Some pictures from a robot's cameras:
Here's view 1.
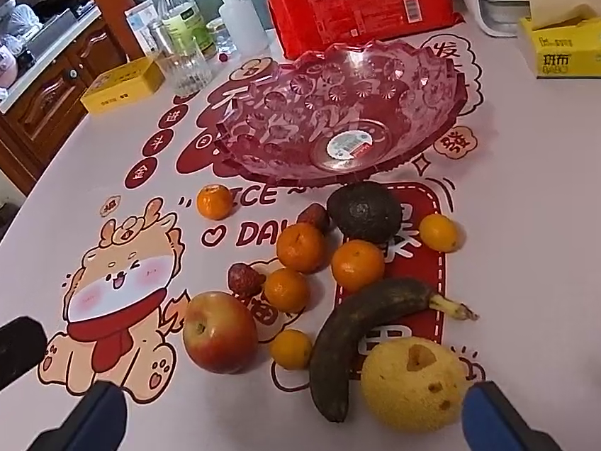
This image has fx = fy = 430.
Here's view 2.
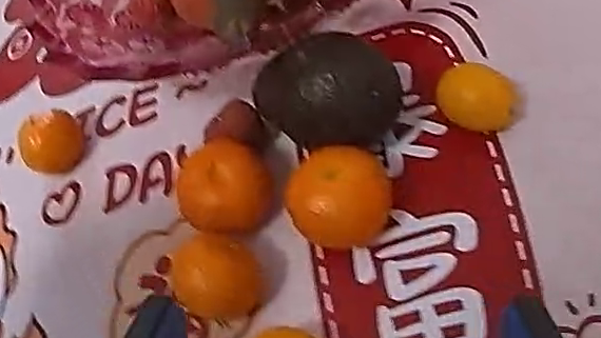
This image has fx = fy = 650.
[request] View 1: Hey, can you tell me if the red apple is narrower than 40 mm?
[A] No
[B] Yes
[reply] [A]
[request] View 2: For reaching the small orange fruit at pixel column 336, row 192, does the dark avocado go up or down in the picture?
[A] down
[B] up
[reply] [A]
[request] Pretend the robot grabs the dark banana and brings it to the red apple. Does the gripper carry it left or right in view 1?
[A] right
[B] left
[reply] [B]
